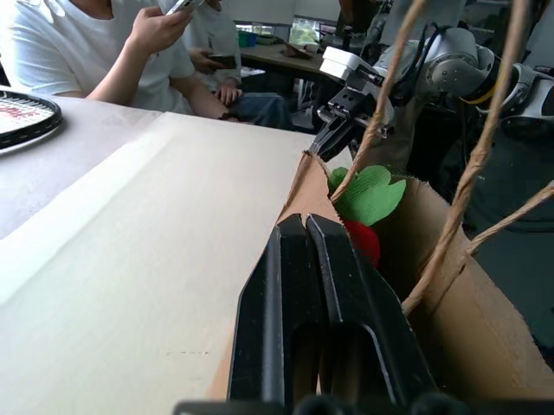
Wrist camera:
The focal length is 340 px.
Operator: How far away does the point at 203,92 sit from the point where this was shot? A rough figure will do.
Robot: 1.04 m.
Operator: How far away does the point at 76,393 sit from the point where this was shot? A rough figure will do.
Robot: 0.21 m.
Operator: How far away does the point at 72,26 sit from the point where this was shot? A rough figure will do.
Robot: 0.80 m.
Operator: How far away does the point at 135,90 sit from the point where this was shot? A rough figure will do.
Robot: 0.81 m.
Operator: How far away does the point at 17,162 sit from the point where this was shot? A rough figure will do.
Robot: 0.43 m.
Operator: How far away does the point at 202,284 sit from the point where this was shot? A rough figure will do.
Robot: 0.30 m.
